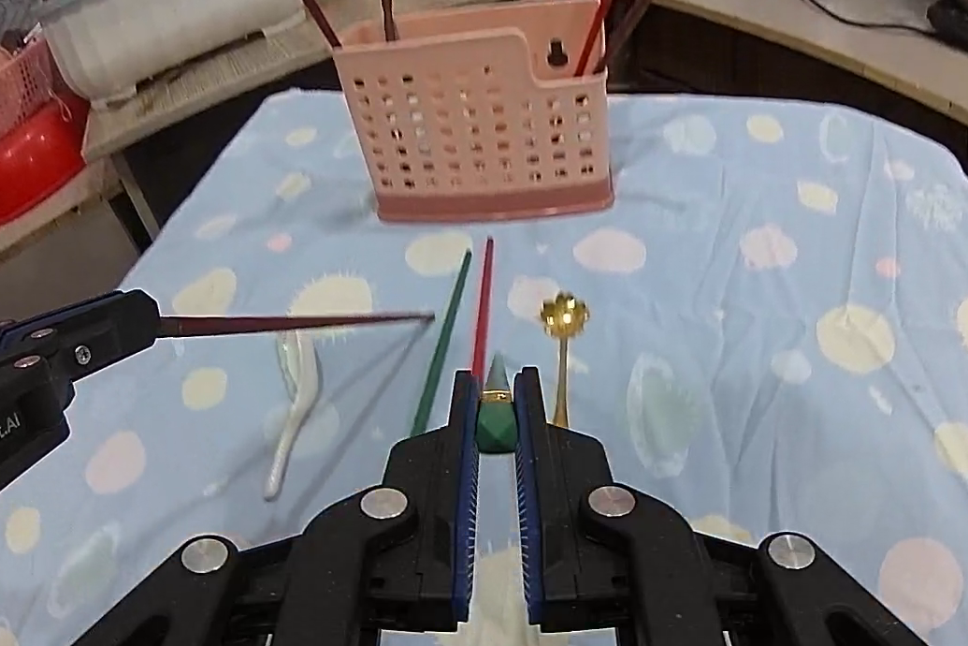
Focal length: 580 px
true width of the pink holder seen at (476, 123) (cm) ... 18.0
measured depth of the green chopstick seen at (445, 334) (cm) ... 34.9
